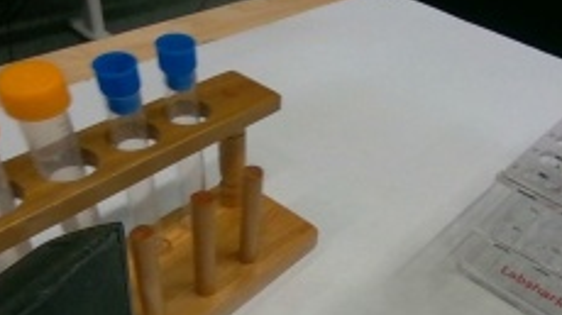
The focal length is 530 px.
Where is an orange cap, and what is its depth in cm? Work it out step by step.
Position in the image: (30, 81)
Opposite edges: (0, 101), (62, 80)
Apparent span = sqrt((62 - 0)^2 + (101 - 80)^2) = 65 px
Real span ≈ 2.0 cm
Depth = focal length * real span / apparent span = 530 * 2.0 / 65 = 16.3 cm
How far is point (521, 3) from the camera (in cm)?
99.1
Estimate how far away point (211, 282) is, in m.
0.249
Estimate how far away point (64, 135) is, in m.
0.186
